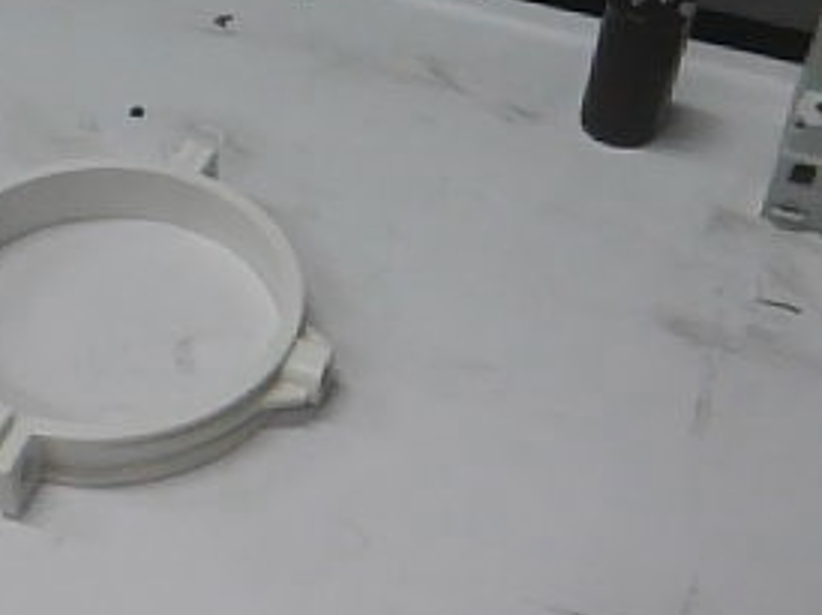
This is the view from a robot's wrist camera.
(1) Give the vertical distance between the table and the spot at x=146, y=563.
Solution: approx. 0.000 meters
